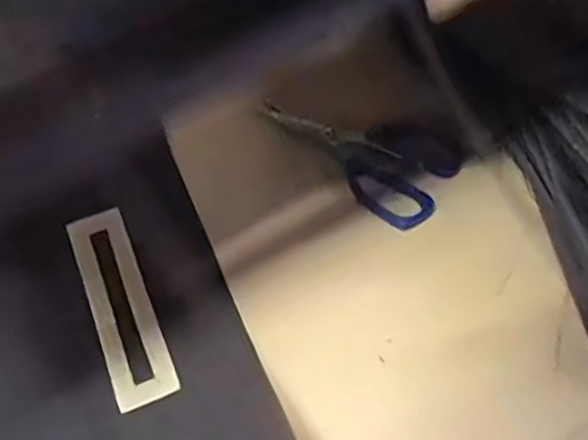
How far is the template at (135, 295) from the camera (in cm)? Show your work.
Edges: (87, 216), (150, 404)
Real span across the line of sight ≈ 14.3 cm
Apparent span = sqrt((150 - 87)^2 + (404 - 216)^2) = 198 px
Focal length ≈ 610 px
Depth = focal length * real span / apparent span = 610 * 14.3 / 198 = 44.1 cm
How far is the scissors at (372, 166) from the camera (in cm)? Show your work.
Edges: (262, 101), (432, 215)
Real span across the line of sight ≈ 16.9 cm
Apparent span = sqrt((432 - 262)^2 + (215 - 101)^2) = 205 px
Depth = focal length * real span / apparent span = 610 * 16.9 / 205 = 50.3 cm
